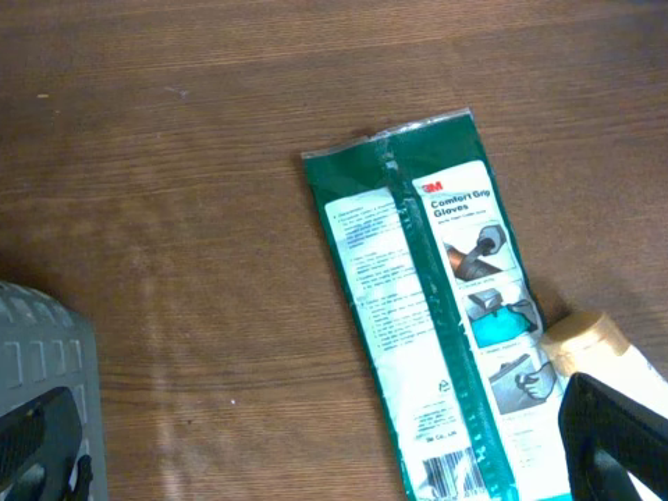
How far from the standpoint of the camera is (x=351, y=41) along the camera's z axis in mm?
384

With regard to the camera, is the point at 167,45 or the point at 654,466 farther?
the point at 167,45

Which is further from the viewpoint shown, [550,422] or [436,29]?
[436,29]

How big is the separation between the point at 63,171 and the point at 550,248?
15.87 inches

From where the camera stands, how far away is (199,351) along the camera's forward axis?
1.144 feet

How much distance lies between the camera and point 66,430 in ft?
0.274

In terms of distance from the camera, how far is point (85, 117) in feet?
1.243

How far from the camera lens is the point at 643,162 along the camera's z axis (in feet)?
1.193

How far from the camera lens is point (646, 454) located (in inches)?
2.78

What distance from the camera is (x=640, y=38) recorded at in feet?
1.242

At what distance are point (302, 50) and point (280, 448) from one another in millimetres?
323

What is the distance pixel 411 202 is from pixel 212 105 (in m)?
0.186

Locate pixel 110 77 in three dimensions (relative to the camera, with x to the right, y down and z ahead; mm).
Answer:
(-196, -152, 384)

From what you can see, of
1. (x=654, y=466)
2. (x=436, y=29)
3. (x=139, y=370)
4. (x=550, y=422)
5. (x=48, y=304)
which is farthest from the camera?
(x=436, y=29)

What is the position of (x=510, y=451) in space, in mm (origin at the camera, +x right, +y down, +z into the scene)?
(122, 141, 320)

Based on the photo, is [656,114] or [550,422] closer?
[550,422]

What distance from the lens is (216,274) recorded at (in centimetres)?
35.7

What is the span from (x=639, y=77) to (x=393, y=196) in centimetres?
22.4

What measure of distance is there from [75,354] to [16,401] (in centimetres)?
7.8

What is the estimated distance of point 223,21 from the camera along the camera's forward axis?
0.389 m

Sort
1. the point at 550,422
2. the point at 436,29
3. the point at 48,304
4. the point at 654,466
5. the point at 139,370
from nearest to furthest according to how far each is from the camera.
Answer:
the point at 654,466, the point at 48,304, the point at 550,422, the point at 139,370, the point at 436,29

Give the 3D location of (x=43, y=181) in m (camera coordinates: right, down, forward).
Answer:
(-0.249, -0.059, 0.371)

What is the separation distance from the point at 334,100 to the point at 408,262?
148 millimetres
